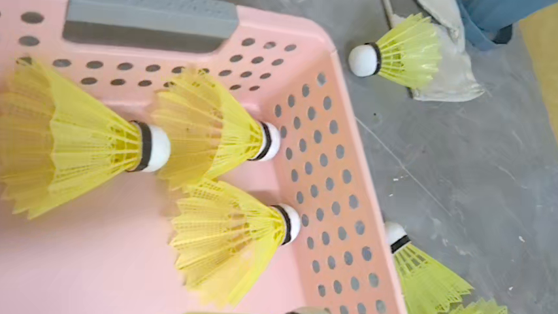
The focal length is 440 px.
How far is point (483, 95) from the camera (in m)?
0.543
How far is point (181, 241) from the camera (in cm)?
25.6
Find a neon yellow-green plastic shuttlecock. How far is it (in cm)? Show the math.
Position in the image: (231, 232)
Edge pixels: (173, 227), (269, 262)
Size in pixels = √((269 − 173)² + (262 − 227)²) = 102 px
Real size ≈ 5.9 cm
Depth = focal length × real size / size in pixels = 440 × 5.9 / 102 = 25.5 cm
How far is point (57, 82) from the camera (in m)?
0.191
